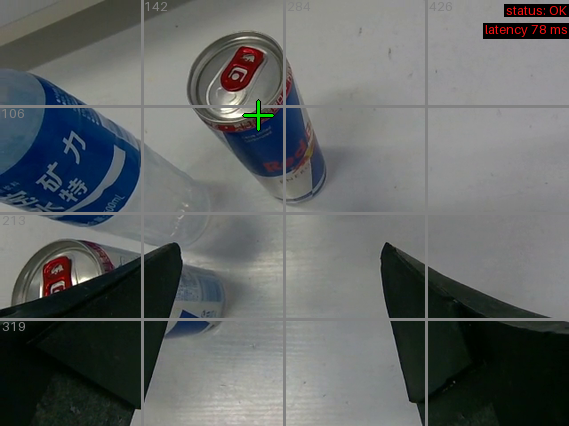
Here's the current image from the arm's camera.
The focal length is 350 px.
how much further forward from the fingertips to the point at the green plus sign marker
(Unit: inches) ~2.2 inches
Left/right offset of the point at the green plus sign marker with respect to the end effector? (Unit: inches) left by 0.4 inches
